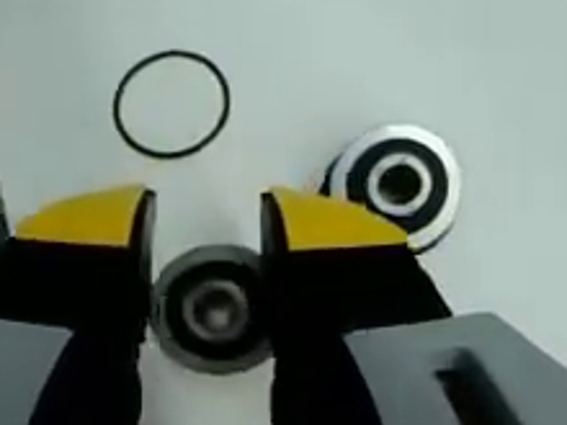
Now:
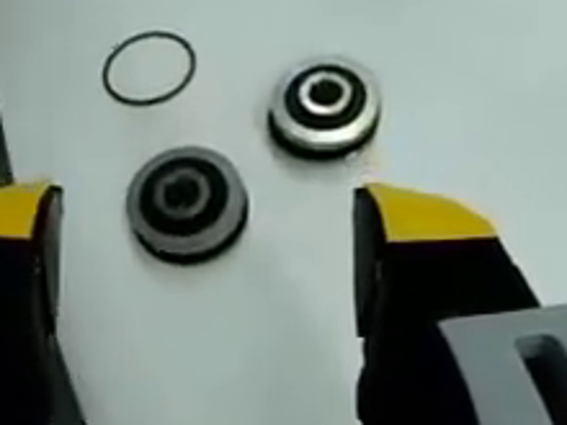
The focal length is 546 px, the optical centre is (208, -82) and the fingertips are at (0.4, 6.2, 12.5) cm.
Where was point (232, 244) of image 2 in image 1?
[264, 362]
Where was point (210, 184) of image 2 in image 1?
[248, 299]
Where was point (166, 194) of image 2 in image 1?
[195, 311]
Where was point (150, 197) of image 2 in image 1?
[178, 312]
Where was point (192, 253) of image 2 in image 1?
[227, 374]
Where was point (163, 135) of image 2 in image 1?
[192, 204]
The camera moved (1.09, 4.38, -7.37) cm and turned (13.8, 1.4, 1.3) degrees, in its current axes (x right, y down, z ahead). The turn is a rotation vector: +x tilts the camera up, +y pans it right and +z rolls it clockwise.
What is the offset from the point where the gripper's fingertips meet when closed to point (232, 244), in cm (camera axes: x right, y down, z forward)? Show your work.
In image 1: (264, 362)
Lens distortion: too large to triangulate
Depth: about 16.8 cm
Right of the camera: about 0.9 cm
Down from the camera: about 11.5 cm
From the fingertips = (right, down, depth) - fingertips = (0.9, 11.5, 16.8) - (0.4, 6.2, 12.5) = (0.5, 5.3, 4.3) cm
Would closing now pinch that exact spot? no
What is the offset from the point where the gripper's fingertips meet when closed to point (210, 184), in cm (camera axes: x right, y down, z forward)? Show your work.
In image 1: (248, 299)
Lens distortion: too large to triangulate
Depth: about 17.1 cm
Right of the camera: about 0.1 cm
Down from the camera: about 9.1 cm
From the fingertips = (right, down, depth) - fingertips = (0.1, 9.1, 17.1) - (0.4, 6.2, 12.5) = (-0.3, 2.9, 4.6) cm
Would closing now pinch that exact spot? no
